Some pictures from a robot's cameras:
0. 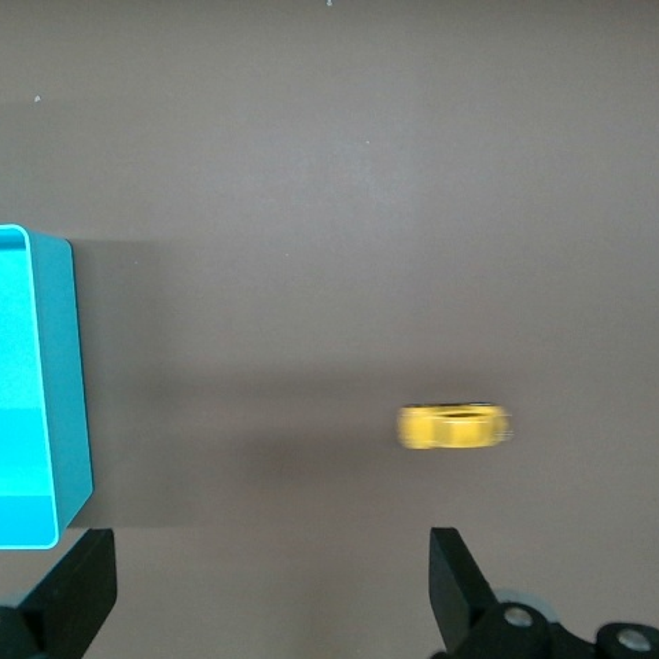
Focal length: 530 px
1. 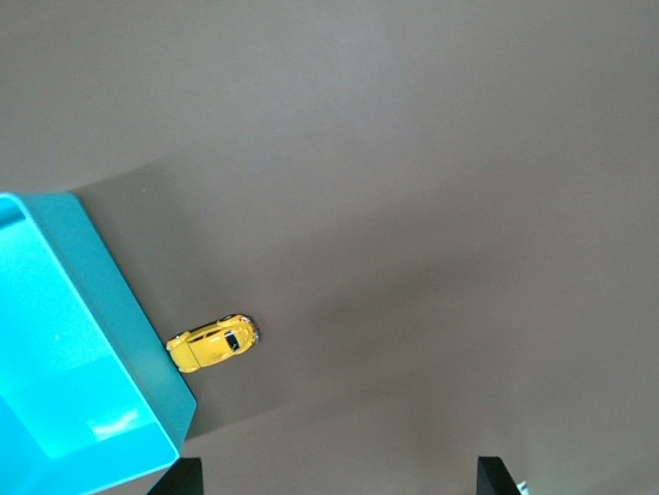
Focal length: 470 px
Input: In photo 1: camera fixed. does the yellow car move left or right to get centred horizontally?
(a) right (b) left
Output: a
